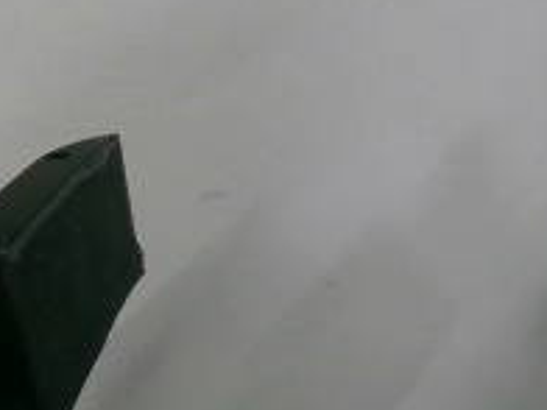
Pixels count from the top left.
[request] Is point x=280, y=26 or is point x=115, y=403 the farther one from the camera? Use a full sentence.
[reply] Checking point x=280, y=26 against point x=115, y=403, the farther from the camera turns out to be point x=280, y=26.
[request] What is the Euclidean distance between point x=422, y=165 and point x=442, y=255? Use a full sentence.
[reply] The vector from point x=422, y=165 to point x=442, y=255 has a length of 21 millimeters.
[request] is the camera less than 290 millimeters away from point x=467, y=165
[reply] Yes
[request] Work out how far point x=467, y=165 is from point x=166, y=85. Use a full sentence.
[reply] From point x=467, y=165 to point x=166, y=85 it is 71 millimeters.
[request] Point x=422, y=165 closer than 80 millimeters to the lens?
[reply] No
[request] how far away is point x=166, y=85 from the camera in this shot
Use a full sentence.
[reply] The camera depth at point x=166, y=85 is 142 millimeters.
